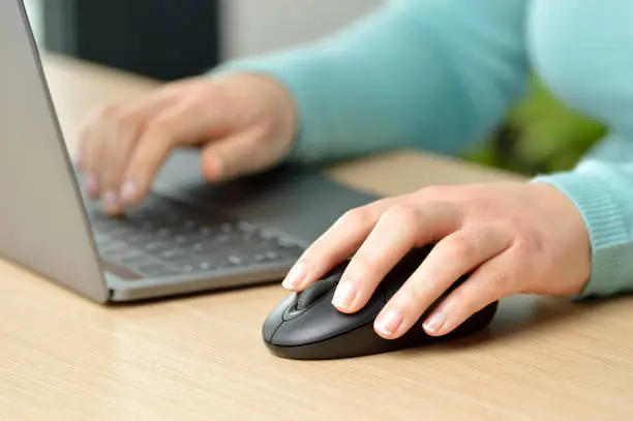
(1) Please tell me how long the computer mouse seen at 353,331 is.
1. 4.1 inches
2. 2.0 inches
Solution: 1.
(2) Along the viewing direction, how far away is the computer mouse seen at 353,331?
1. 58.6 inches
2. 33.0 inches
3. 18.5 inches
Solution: 2.
